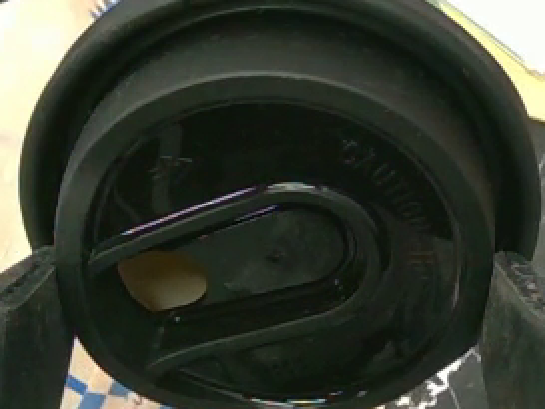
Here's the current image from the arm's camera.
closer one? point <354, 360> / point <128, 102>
point <128, 102>

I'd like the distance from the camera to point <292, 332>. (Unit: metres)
~0.143 m

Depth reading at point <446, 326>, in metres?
~0.142 m

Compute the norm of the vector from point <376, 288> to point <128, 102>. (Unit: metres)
~0.049 m

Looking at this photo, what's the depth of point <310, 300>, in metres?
~0.143 m

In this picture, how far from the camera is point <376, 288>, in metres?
~0.141 m

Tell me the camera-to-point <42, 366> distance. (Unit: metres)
~0.130 m

